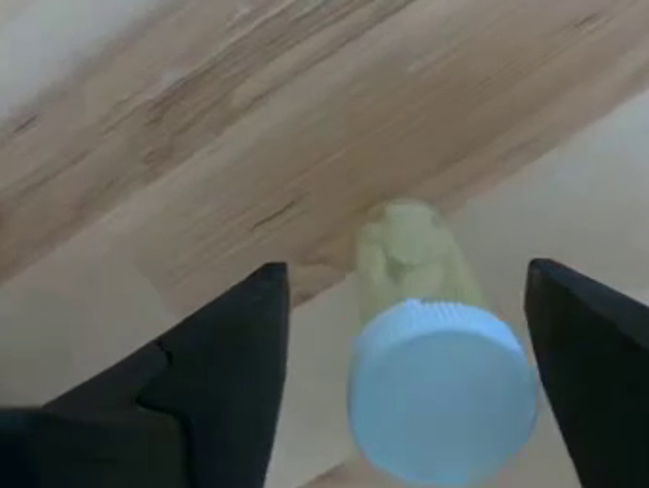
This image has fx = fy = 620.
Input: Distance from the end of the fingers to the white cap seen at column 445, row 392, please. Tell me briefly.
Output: 2.8 centimetres.
